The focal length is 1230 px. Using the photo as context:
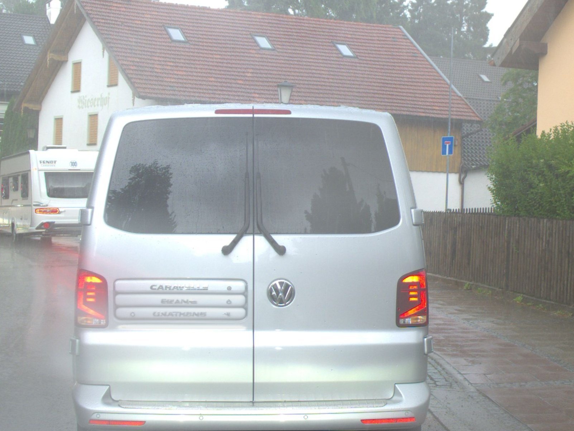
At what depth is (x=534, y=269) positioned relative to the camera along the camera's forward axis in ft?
51.9

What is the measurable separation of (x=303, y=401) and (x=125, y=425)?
2.79ft

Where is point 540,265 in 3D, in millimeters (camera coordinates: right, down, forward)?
(3217, 638, 15620)

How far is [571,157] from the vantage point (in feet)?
48.1

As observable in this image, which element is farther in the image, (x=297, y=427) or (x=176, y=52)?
(x=176, y=52)

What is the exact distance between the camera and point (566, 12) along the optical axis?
849 inches

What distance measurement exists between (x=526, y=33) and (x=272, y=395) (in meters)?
16.9

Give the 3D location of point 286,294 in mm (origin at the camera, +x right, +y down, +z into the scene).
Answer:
(-5, 376, 5905)

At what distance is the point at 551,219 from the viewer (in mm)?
15609

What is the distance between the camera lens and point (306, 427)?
5827 millimetres

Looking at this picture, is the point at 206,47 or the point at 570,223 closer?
the point at 570,223

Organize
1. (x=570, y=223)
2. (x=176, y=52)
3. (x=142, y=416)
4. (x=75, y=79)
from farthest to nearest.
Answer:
(x=75, y=79) → (x=176, y=52) → (x=570, y=223) → (x=142, y=416)

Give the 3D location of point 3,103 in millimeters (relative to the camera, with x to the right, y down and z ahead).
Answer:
(-16031, -6287, 69365)

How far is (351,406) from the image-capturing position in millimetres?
5907

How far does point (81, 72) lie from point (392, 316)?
48.2 metres

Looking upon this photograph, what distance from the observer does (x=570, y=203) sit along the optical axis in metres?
15.0

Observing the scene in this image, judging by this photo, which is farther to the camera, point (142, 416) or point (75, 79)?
point (75, 79)

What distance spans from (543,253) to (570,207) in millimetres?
883

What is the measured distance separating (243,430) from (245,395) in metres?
0.18

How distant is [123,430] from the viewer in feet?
19.2

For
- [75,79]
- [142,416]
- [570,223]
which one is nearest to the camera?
[142,416]

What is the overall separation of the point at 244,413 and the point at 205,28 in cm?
4564

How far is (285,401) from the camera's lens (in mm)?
5887
